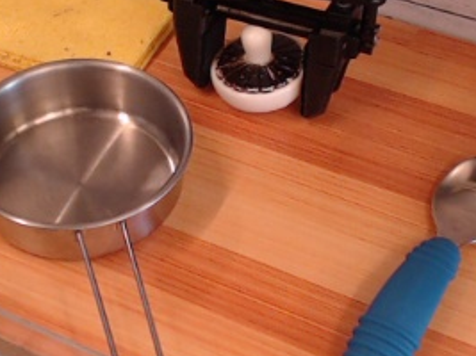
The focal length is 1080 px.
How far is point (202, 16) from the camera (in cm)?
48.5
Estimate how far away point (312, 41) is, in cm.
46.3
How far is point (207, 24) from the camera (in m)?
0.495
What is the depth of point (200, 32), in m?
0.490
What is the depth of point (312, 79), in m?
0.476
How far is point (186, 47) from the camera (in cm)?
49.6
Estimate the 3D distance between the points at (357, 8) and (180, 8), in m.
0.078
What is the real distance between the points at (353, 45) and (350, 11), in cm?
1.5
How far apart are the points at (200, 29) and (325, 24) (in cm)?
6.0
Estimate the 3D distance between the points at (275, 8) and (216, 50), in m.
0.051
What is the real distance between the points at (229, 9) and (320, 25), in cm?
4.3
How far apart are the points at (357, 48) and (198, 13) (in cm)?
7.2
